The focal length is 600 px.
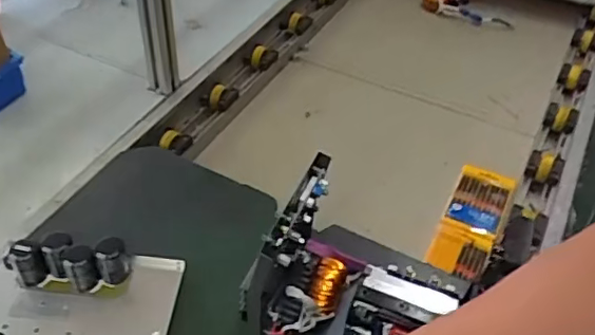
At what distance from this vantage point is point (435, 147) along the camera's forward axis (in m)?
1.104

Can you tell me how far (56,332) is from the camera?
68.2 centimetres

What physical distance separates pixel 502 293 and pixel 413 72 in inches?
35.76

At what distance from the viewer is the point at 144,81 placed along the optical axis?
1042 millimetres

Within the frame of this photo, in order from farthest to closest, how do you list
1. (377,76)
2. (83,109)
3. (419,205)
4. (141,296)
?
(377,76) > (419,205) > (83,109) > (141,296)

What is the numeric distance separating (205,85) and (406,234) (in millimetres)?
445

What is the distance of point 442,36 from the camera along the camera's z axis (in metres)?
1.393

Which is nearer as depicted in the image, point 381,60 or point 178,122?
point 178,122

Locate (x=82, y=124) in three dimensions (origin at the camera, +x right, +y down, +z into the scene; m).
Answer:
(-0.347, -0.070, 0.955)

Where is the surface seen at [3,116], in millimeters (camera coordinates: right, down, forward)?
(-522, -90, 1046)

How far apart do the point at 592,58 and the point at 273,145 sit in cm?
70.5

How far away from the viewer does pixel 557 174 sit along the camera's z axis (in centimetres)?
98.1

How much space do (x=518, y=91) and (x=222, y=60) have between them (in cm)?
65.9

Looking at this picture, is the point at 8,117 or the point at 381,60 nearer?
the point at 8,117

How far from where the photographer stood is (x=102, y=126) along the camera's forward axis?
974mm

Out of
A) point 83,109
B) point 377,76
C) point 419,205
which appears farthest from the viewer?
point 377,76

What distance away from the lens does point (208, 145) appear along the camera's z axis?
1.011 meters

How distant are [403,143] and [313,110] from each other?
18.4 centimetres

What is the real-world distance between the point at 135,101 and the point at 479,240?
0.612 m

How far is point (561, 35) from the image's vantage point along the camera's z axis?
1.436 metres

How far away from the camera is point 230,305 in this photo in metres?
0.683

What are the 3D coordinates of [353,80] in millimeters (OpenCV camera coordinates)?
(117, -180, 1242)

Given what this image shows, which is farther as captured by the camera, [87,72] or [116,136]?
[87,72]
